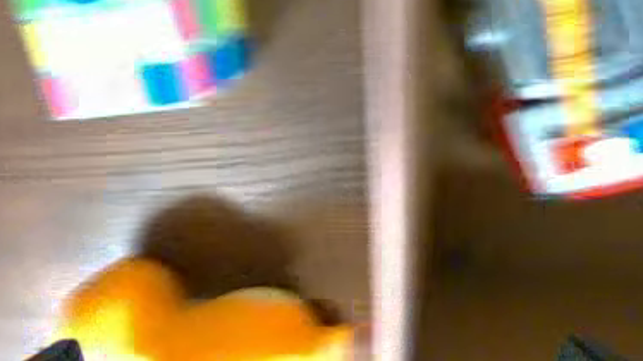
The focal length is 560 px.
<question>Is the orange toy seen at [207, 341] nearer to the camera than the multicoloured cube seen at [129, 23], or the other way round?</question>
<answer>multicoloured cube</answer>
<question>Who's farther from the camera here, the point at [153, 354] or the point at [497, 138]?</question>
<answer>point at [153, 354]</answer>
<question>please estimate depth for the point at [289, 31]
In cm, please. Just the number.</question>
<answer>22.7</answer>
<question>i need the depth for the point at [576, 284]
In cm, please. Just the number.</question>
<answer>23.4</answer>
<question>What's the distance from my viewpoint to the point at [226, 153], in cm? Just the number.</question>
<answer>26.0</answer>
